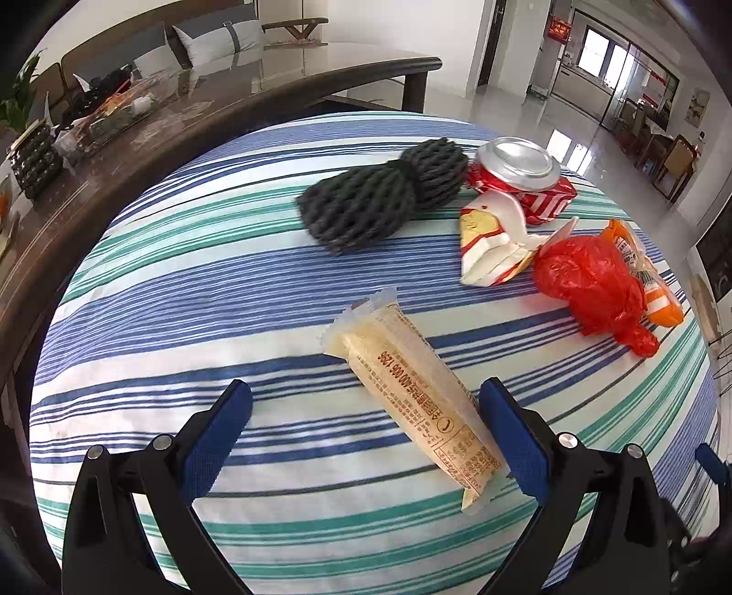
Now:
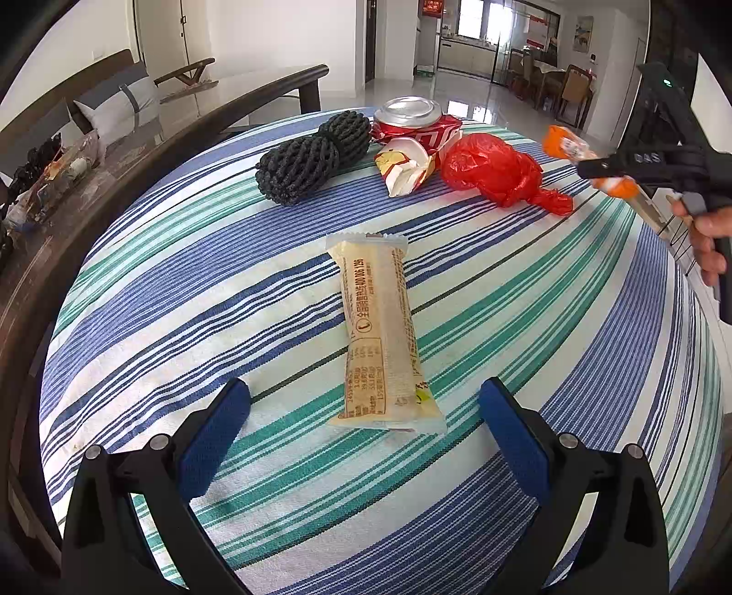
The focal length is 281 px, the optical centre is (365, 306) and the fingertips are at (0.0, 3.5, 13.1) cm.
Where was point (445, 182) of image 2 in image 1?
[534, 281]
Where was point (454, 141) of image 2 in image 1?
[564, 233]
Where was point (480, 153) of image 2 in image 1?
[591, 268]
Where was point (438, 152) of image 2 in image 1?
[540, 238]
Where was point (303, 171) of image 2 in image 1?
[357, 224]
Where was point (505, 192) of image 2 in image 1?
[597, 321]
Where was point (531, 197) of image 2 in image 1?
[621, 333]
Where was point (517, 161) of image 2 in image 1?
[627, 294]
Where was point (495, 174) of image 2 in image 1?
[596, 301]
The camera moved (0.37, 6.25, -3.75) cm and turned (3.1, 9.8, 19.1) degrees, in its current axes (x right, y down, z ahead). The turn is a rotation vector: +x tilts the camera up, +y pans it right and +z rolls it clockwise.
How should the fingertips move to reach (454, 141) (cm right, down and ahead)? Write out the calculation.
Same point in image 1: (564, 233)
Lens distortion: too large to triangulate
Depth ≈ 18.6 cm
Right of the camera ≈ 7.0 cm
Down from the camera ≈ -13.0 cm
Offset = (right, down, depth) − fingertips = (7.0, -13.0, 18.6) − (0.0, 3.5, 13.1) = (7.0, -16.5, 5.5) cm
If I closed now, would that point be between the fingertips? no
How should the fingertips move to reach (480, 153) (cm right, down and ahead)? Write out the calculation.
Same point in image 1: (591, 268)
Lens distortion: too large to triangulate
Depth ≈ 16.8 cm
Right of the camera ≈ 8.3 cm
Down from the camera ≈ -11.1 cm
Offset = (right, down, depth) − fingertips = (8.3, -11.1, 16.8) − (0.0, 3.5, 13.1) = (8.3, -14.6, 3.7) cm
If I closed now, would that point be between the fingertips? no
